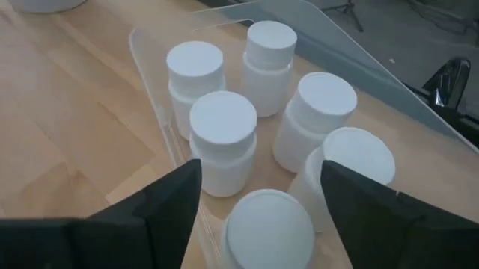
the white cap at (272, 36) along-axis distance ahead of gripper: 8.8 cm.
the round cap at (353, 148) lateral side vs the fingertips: Right.
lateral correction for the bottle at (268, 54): 1.0 cm right.
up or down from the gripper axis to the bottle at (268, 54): Up.
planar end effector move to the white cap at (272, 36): 1.2 cm right; 6.0 cm up.
